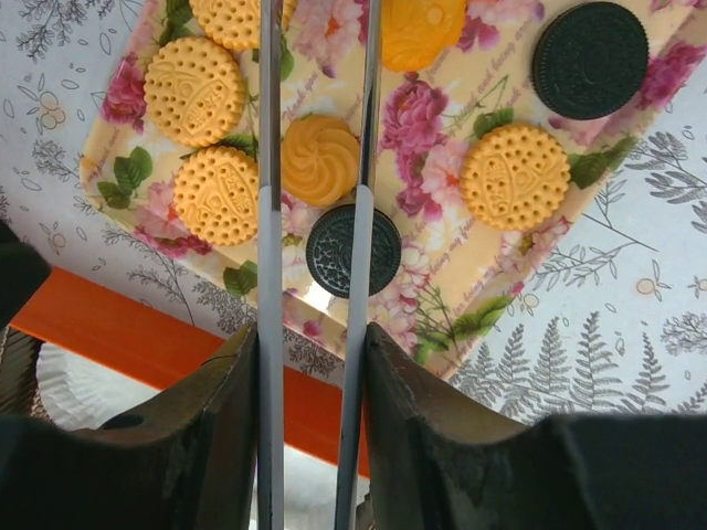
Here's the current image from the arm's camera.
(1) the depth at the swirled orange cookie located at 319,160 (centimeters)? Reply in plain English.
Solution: About 22 cm.
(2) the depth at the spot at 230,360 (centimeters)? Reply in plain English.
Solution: About 11 cm.
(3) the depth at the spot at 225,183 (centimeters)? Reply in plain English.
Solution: About 22 cm.
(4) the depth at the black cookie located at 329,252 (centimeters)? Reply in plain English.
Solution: About 23 cm.
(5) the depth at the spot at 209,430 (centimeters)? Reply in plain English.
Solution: About 7 cm.
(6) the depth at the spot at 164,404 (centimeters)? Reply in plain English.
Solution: About 8 cm.
